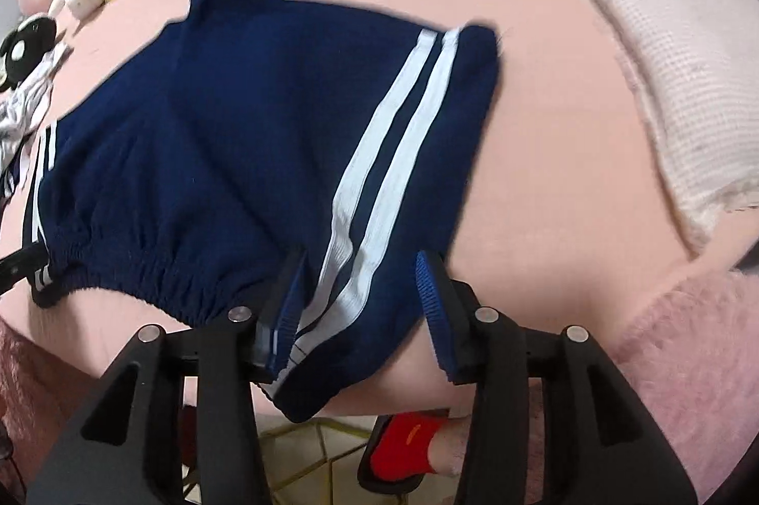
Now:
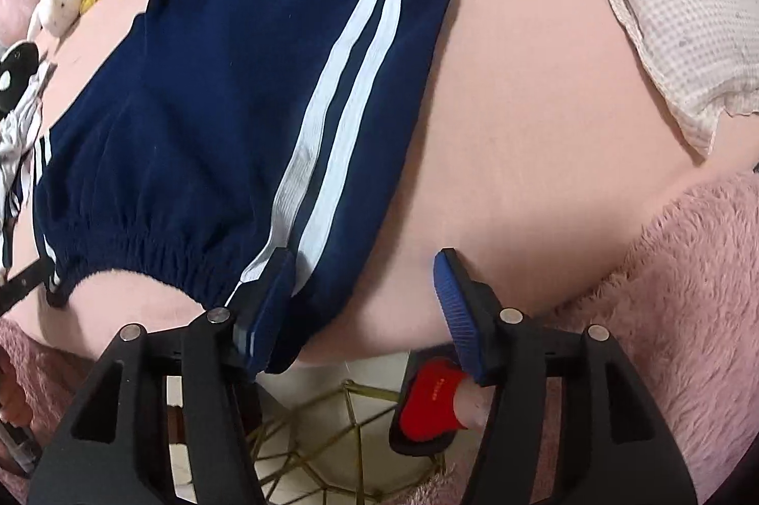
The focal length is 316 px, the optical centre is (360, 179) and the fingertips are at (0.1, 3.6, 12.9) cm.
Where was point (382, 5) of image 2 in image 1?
[429, 73]
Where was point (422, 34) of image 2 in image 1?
[468, 114]
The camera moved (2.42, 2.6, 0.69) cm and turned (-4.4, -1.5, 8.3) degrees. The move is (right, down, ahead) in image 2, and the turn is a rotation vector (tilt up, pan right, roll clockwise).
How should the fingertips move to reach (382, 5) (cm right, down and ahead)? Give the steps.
Match in image 1: (429, 73)
Lens distortion: large, but it has little effect on this depth
Without the rotation = (429, 73) rotated by (4.4, 1.5, -8.3) degrees = (422, 35)
Disparity in x = 422 - 382 = 40 px
Pixels from centre = 422 - 360 = 62 px
Depth = (focal length * move right - pixels from centre * move ahead) / disparity = (316 * 2.42 - 62 * 0.69) / 40 = (764.72 - 42.78) / 40 = 721.94 / 40 = 18.0 cm
Right of the camera ≈ 1.4 cm
Down from the camera ≈ -11.1 cm
Offset = (right, down, depth) - fingertips = (1.4, -11.1, 18.0) - (0.1, 3.6, 12.9) = (1.3, -14.7, 5.1) cm
Would the fingertips close on that exact spot? no
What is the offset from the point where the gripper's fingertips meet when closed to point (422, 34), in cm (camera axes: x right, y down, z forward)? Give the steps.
Match in image 1: (468, 114)
Lens distortion: too large to triangulate
Depth by eye ≈ 16.0 cm
Right of the camera ≈ 3.5 cm
Down from the camera ≈ -8.0 cm
Offset = (right, down, depth) - fingertips = (3.5, -8.0, 16.0) - (0.1, 3.6, 12.9) = (3.4, -11.6, 3.1) cm
Would the fingertips close on that exact spot? no
